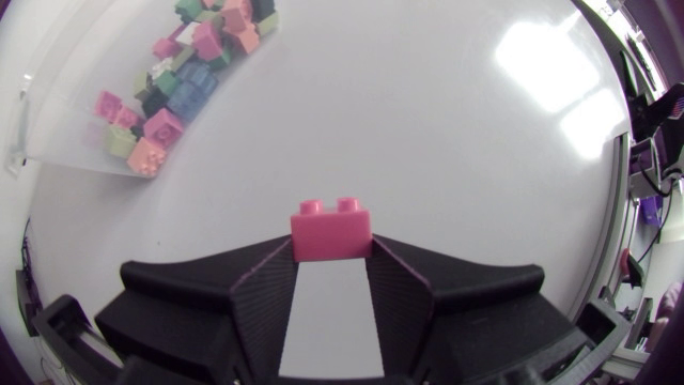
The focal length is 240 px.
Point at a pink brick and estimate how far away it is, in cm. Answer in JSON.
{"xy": [331, 230], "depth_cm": 9.7}
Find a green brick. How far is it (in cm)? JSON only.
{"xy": [126, 142], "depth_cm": 14.9}
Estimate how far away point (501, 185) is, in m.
0.192
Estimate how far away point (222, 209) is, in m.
0.200
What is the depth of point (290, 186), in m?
0.202
